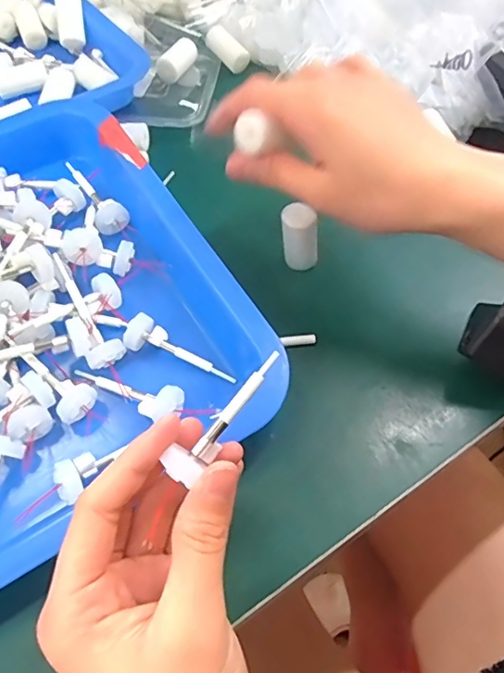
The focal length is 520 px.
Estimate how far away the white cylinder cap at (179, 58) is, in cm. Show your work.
Edge pixels: (159, 77), (195, 44)
True size ≈ 4.0 cm
Size in pixels = √((195 − 159)² + (77 − 44)²) = 49 px
Depth = focal length × true size ÷ size in pixels = 520 × 4.0 ÷ 49 = 42.4 cm
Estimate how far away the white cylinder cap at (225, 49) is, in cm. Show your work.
Edge pixels: (208, 30), (246, 68)
True size ≈ 4.7 cm
Size in pixels = √((246 − 208)² + (68 − 30)²) = 54 px
Depth = focal length × true size ÷ size in pixels = 520 × 4.7 ÷ 54 = 45.3 cm
